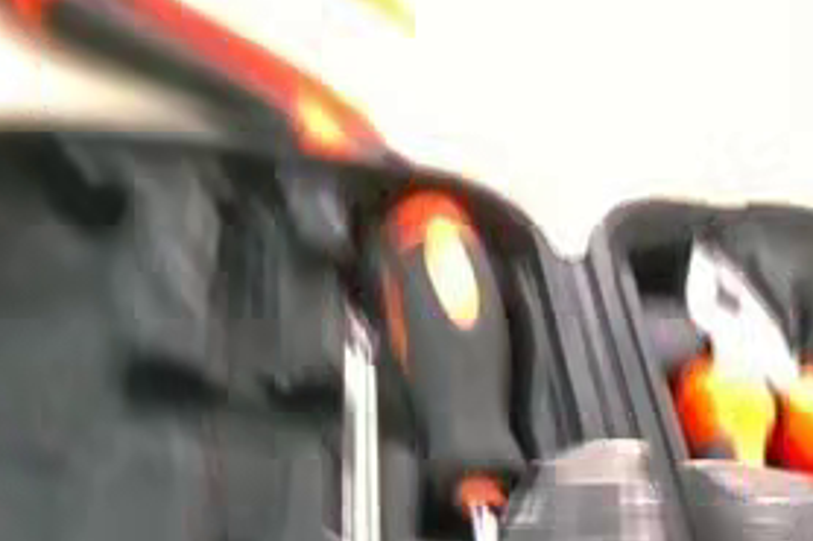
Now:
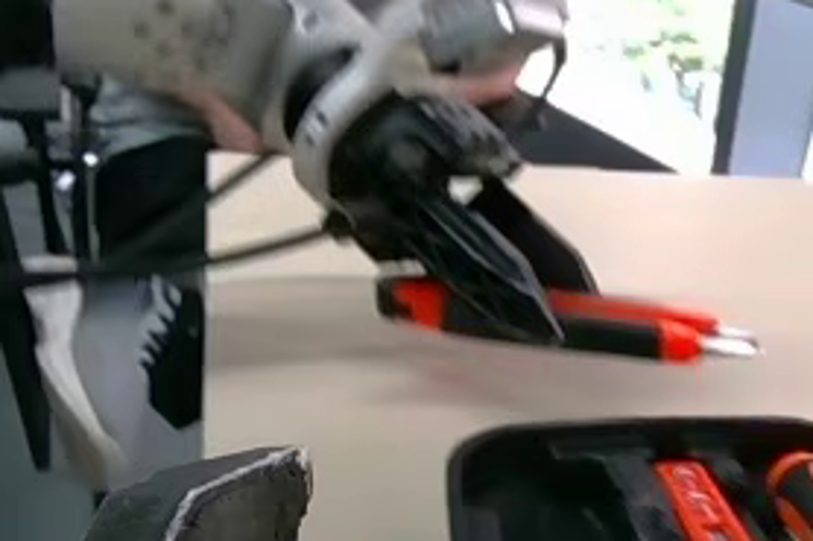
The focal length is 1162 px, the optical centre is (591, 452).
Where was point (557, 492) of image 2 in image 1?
[73, 222]
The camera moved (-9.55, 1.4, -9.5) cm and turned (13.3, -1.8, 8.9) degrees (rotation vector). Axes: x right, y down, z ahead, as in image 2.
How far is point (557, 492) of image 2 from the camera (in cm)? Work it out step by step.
In image 1: (73, 222)
Lens distortion: small
Without the rotation = (73, 222) rotated by (-13.3, 1.8, -8.9) degrees = (114, 573)
Parallax in x = 114 − 557 = -443 px
Pixels from centre = 114 − 591 = -477 px
Depth = (focal length × move right − pixels from centre × move ahead) / parallax = (1162 × (-9.55) − (-477) × (-9.5)) / (-443) = (-11097.1 − 4531.5) / (-443) = -15628.6 / (-443) = 35.3 cm
